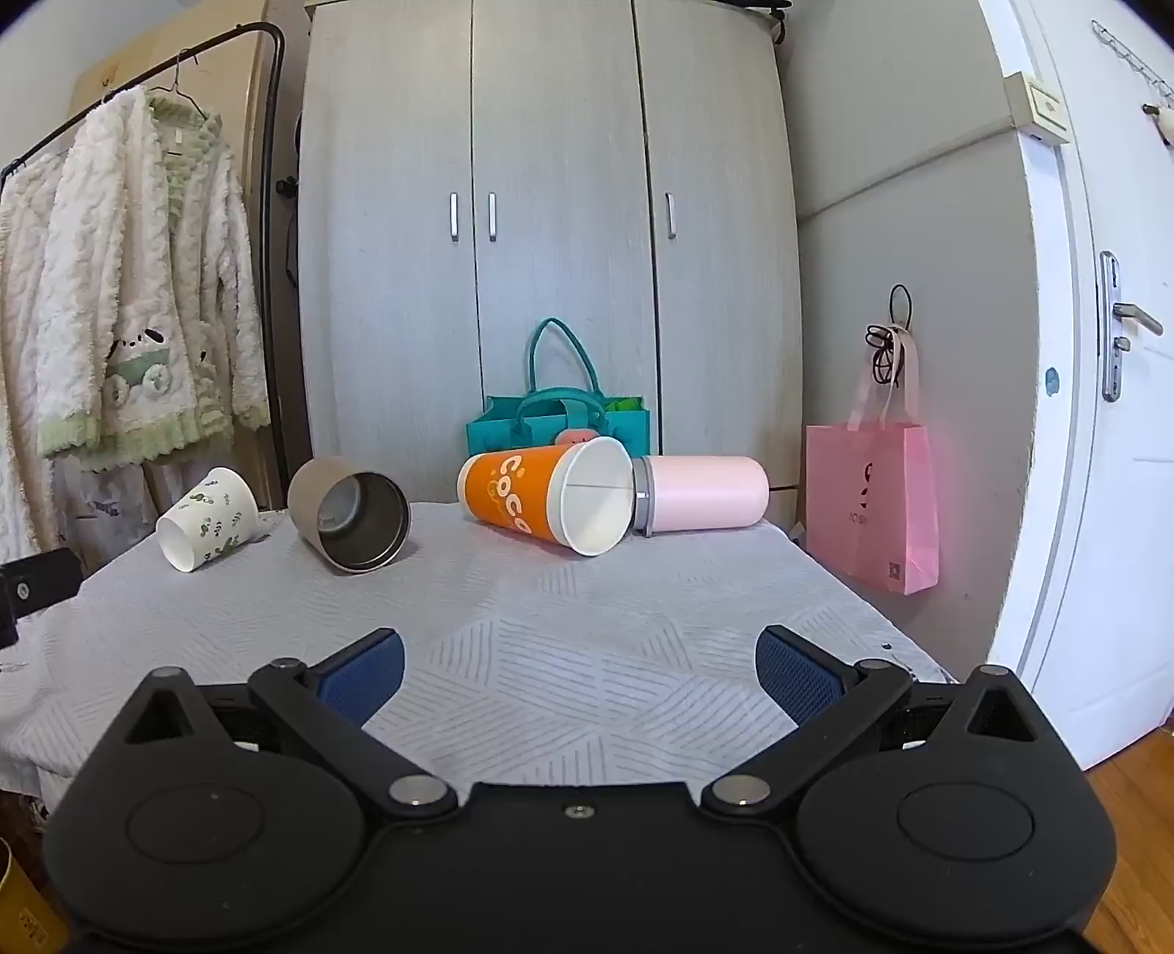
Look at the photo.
If a spotlight crossed the photo starting at the right edge, would it light the beige metal-lined cup near <348, 511> after or before lighting the centre?
Answer:
After
Rotate this picture by 180°. Which side is the pink cup near <679, 492> on relative to the beige metal-lined cup near <348, 511>, right or left?
Answer:
Left
